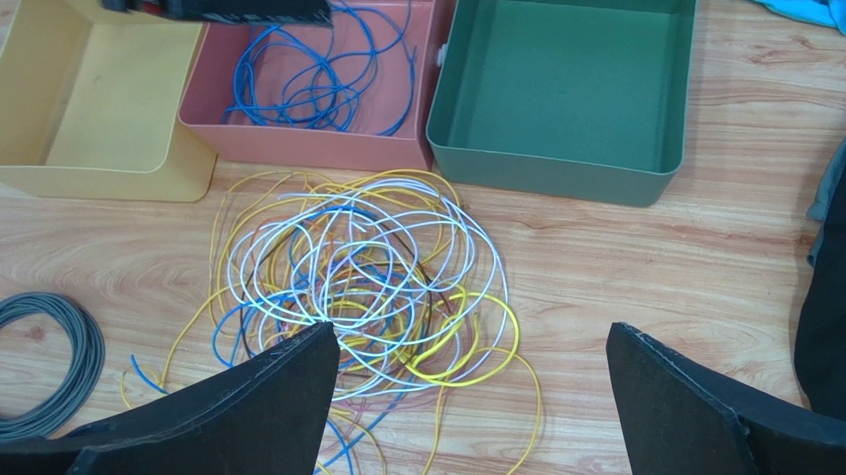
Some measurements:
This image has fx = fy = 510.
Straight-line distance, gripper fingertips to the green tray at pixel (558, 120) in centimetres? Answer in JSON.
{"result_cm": 32.5}
